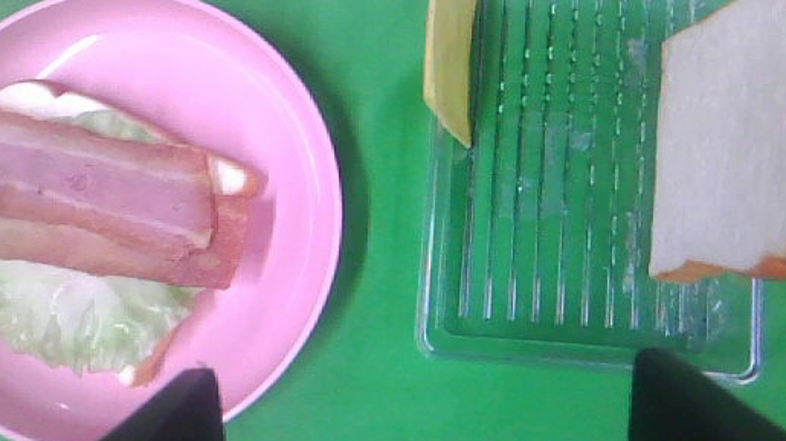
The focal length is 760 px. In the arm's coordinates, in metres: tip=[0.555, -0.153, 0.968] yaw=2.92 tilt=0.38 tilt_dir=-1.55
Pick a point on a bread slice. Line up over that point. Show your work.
Bread slice: at (782, 101)
Going straight down, the gripper lands at: (449, 281)
Gap right in the picture ≈ 0.109 m
Gap up in the picture ≈ 0.069 m
Picture right, in the arm's axes = (cos(yaw), sin(yaw)) = (cos(2.92), sin(2.92)) = (-0.976, 0.220)
Picture up, in the arm's axes = (-sin(yaw), cos(yaw)) = (-0.220, -0.976)
Move = gap right * picture right + gap up * picture up = 0.109 * (-0.976, 0.220) + 0.069 * (-0.220, -0.976) = (-0.122, -0.043) m
New position = tip + move = (0.555, -0.153) + (-0.122, -0.043) = (0.433, -0.196) m
Length of the move = sqrt((-0.122)^2 + (-0.043)^2) = 0.129 m
Already lined up (within 0.02 m)? 0.129 >= 0.02, so no
